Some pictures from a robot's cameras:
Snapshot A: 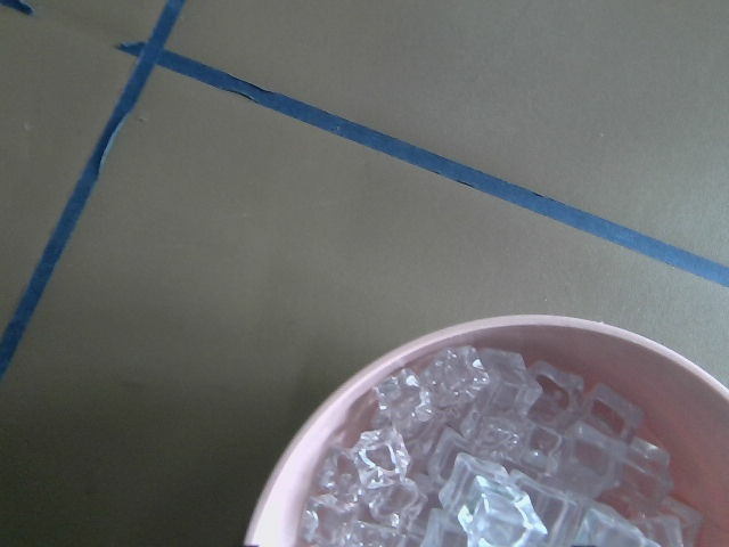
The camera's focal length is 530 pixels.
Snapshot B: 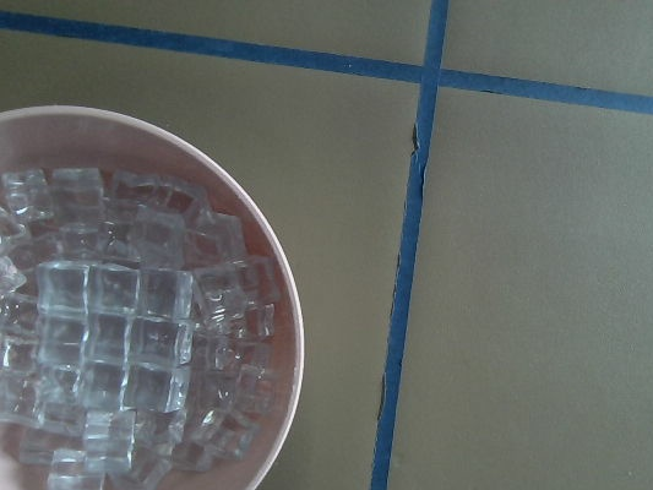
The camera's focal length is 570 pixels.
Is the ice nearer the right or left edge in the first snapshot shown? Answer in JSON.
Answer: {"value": "right"}
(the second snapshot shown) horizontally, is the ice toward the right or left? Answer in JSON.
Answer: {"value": "left"}
